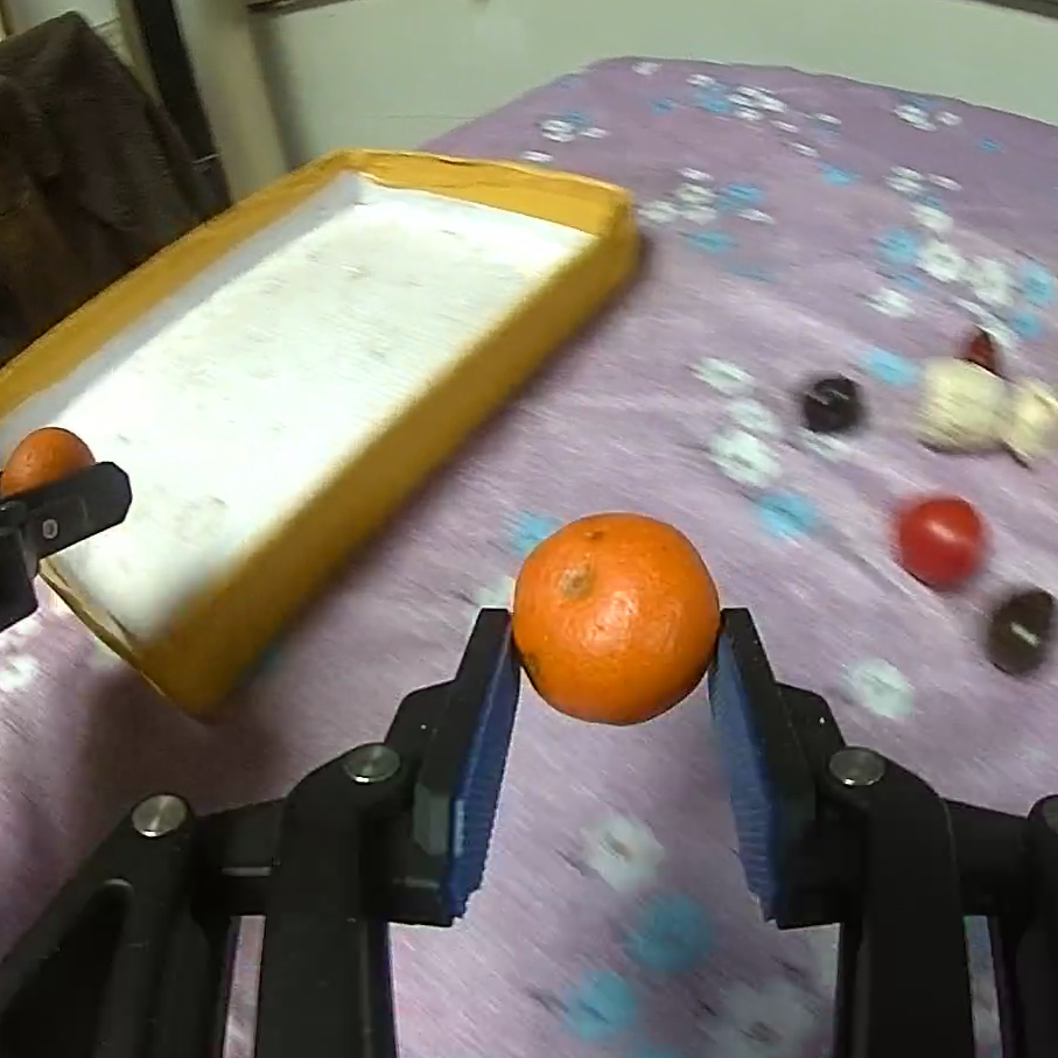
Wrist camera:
**Question:** Before I do anything, I need to know how wide the orange at pixel (x=614, y=600) is.
1) 0.054 m 2) 0.032 m 3) 0.093 m
**Answer:** 2

**Question:** Say the depth of the orange at pixel (x=614, y=600).
1) 0.102 m 2) 0.060 m
**Answer:** 1

**Question:** I'd like the distance from the camera to the red fruit at pixel (x=938, y=531).
1) 0.320 m 2) 0.199 m 3) 0.827 m 4) 0.515 m
**Answer:** 2

